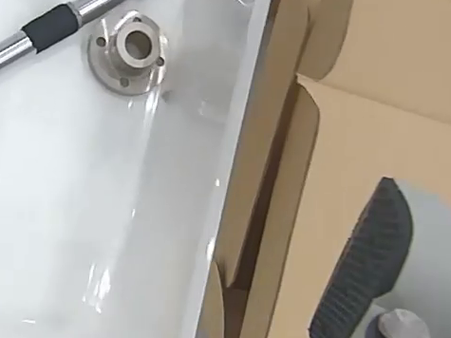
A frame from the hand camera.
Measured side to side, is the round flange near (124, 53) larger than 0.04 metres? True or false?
true

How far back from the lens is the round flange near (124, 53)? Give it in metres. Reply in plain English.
I'd say 0.289 metres.

